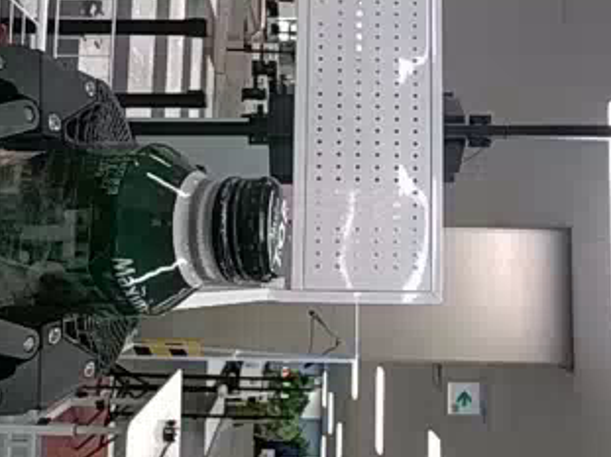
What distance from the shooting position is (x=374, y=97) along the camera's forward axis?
21.96 inches

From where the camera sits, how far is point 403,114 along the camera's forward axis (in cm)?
55.8

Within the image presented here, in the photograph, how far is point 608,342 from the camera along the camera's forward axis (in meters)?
2.002

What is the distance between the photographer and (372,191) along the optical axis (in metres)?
0.551

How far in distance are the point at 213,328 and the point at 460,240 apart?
52.27 inches

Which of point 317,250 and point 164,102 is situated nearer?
point 317,250

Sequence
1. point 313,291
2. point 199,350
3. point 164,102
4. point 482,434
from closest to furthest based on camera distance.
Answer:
point 313,291 → point 164,102 → point 199,350 → point 482,434

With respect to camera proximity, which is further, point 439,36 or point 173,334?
point 173,334

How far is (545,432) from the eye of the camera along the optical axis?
91.73 inches

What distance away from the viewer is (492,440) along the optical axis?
275.5 centimetres

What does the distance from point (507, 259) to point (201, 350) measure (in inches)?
62.82

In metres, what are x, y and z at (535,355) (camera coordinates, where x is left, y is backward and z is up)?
(-1.128, -2.159, -0.630)

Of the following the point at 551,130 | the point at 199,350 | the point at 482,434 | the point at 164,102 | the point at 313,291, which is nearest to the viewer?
the point at 313,291

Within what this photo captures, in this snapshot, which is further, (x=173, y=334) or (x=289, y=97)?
(x=173, y=334)

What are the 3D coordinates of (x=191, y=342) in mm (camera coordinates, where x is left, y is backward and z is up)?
(565, -2077, -562)

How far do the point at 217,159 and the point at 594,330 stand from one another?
2.026 meters

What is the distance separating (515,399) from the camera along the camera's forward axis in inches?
102.66

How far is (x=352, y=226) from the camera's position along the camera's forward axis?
0.547 meters

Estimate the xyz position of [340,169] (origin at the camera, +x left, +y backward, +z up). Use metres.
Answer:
(-0.044, -0.550, 0.075)

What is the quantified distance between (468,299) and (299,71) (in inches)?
74.90

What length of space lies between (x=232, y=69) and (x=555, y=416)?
6.319m

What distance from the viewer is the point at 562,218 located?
2377 mm

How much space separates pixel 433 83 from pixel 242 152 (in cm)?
174.9
